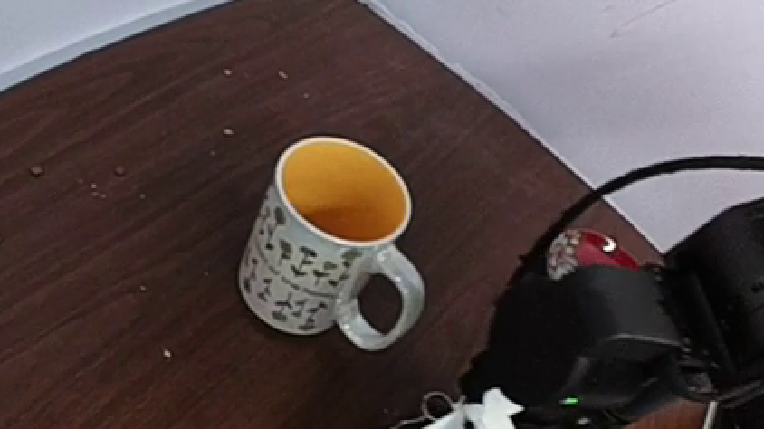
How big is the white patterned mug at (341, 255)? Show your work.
Real size ≈ 13.4 cm
Endpoints: (314, 334), (377, 155)
Apparent size = √((377 - 314)² + (334 - 155)²) = 190 px
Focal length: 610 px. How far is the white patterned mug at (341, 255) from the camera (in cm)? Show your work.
Distance from the camera = focal length · real size / apparent size = 610 · 13.4 / 190 = 43.0 cm
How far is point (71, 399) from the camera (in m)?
0.353
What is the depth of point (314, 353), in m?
0.439
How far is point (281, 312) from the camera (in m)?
0.415
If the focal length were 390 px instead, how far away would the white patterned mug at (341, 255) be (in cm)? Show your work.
Distance from the camera = focal length · real size / apparent size = 390 · 13.4 / 190 = 27.5 cm
